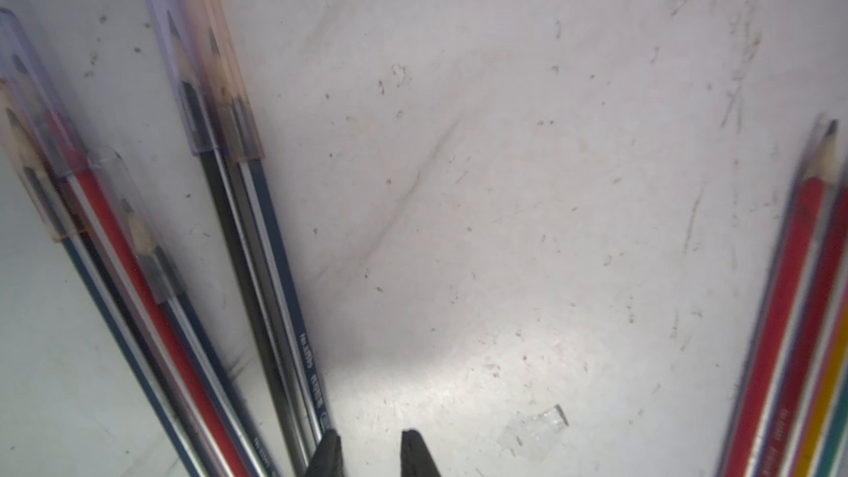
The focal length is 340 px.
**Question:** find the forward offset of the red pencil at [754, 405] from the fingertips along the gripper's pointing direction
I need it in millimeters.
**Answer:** 21 mm.

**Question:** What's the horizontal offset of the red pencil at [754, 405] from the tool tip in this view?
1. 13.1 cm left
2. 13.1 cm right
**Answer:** 2

